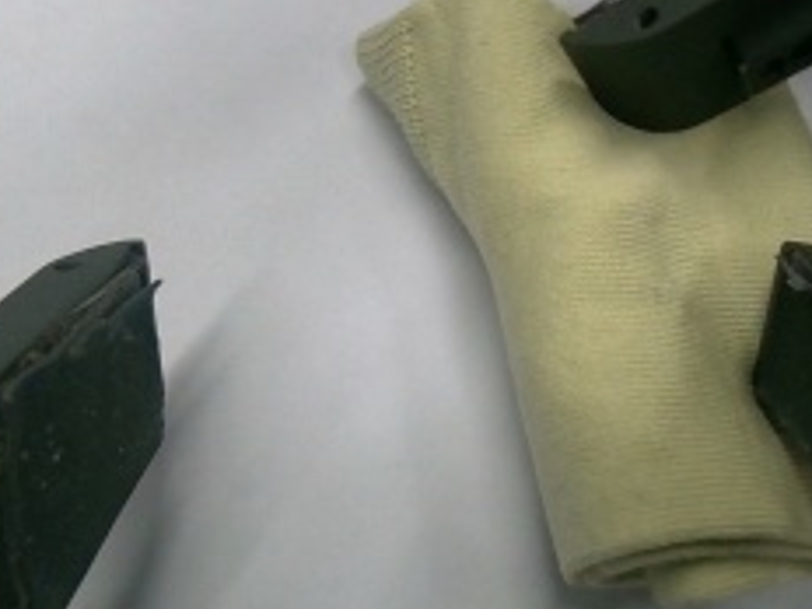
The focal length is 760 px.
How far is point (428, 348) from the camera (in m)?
0.118
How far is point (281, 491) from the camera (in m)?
0.106
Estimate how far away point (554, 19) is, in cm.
11.0
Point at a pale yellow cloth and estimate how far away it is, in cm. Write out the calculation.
Location: (628, 225)
Endpoints: (548, 2), (777, 578)
Size in pixels = sqrt((777 - 548)^2 + (578 - 2)^2) = 620 px
True size ≈ 8.2 cm
Depth = focal length * true size / size in pixels = 760 * 8.2 / 620 = 10.1 cm
